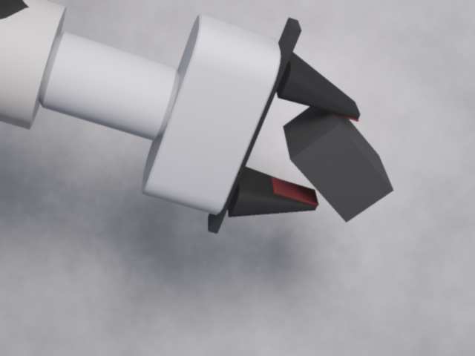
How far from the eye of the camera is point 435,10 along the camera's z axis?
0.730 metres

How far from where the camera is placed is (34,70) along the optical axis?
399mm

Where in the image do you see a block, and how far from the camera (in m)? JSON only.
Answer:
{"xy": [337, 161], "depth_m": 0.444}

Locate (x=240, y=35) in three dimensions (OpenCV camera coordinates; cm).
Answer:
(0.1, -7.3, 42.3)

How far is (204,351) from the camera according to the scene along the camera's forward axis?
2.334 ft

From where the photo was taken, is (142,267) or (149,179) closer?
(149,179)

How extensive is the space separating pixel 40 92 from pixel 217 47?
0.093m

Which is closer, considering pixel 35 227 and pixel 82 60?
pixel 82 60

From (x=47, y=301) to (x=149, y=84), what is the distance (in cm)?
34.9

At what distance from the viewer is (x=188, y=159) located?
0.437 meters

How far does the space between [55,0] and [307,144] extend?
1.239ft

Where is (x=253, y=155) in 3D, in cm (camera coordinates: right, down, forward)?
(1.4, -2.0, 72.2)

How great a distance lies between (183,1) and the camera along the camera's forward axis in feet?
2.396

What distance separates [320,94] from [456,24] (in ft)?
1.140

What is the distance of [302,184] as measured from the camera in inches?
28.36

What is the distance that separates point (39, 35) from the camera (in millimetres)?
401

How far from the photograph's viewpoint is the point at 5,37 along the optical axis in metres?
0.396
